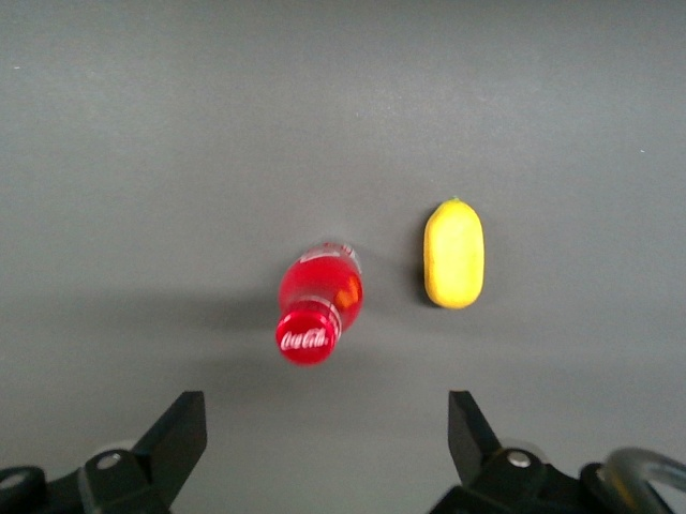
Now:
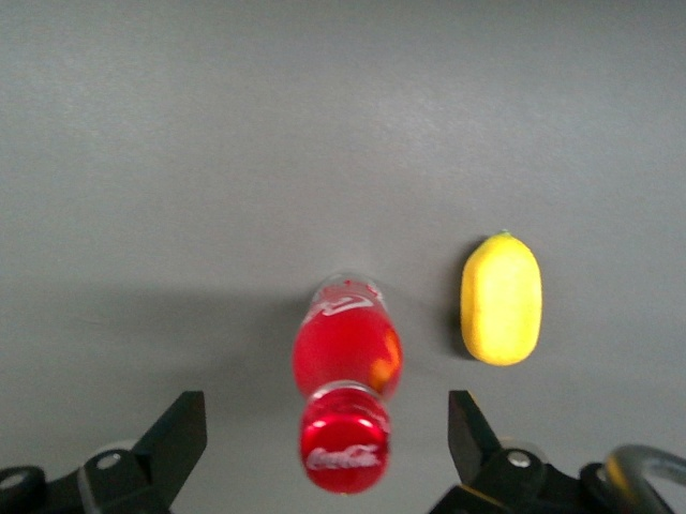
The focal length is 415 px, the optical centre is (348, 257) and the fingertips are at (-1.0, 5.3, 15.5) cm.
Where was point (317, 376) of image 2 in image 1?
[292, 298]
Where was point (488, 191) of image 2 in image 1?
[443, 165]
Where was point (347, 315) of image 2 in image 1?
[318, 261]
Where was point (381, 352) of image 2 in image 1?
[343, 287]
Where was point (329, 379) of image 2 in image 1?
[299, 296]
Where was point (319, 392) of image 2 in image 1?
[291, 303]
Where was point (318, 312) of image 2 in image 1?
[297, 262]
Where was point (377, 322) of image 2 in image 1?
[343, 267]
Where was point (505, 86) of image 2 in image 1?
[452, 75]
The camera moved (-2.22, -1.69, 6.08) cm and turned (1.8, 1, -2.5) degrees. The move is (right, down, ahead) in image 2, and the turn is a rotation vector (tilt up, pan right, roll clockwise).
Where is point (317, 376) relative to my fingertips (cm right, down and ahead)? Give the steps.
Same point in image 1: (292, 298)
Lens distortion: small
With the camera's turn undone = (292, 298) rotated by (-1.8, -1, 2.5) degrees = (282, 309)
Parallax in y = 309 - 376 = -67 px
Pixels from centre = 309 - 257 = 52 px
Depth = (focal length · move down - pixels from centre · move ahead) / parallax = (415 · (-1.69) - 52 · 6.08) / (-67) = (-701.35 - 316.16) / (-67) = -1017.51 / (-67) = 15.2 cm
Right of the camera = (x - centre x) · depth / focal length = (317 - 348) · 15.2 / 415 = -1.1 cm
Down from the camera = (y - centre y) · depth / focal length = (376 - 257) · 15.2 / 415 = 4.4 cm
From the fingertips = (right, down, depth) - fingertips = (-1.1, 4.4, 15.2) - (-1.0, 5.3, 15.5) = (-0.1, -0.9, -0.3) cm
Between the fingers? yes
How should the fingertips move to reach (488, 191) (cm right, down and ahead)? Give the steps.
Same point in image 1: (443, 165)
Lens distortion: small
With the camera's turn undone = (443, 165) rotated by (-1.8, -1, 2.5) degrees = (438, 183)
Parallax in x = 438 - 488 = -50 px
Pixels from centre = 438 - 348 = 90 px
Depth = (focal length · move right - pixels from centre · move ahead) / parallax = (415 · (-2.22) - 90 · 6.08) / (-50) = (-921.3 - 547.2) / (-50) = -1468.5 / (-50) = 29.4 cm
Right of the camera = (x - centre x) · depth / focal length = (488 - 348) · 29.4 / 415 = 9.9 cm
Down from the camera = (y - centre y) · depth / focal length = (191 - 257) · 29.4 / 415 = -4.7 cm
From the fingertips = (right, down, depth) - fingertips = (9.9, -4.7, 29.4) - (-1.0, 5.3, 15.5) = (10.9, -10.0, 13.9) cm
Between the fingers? no
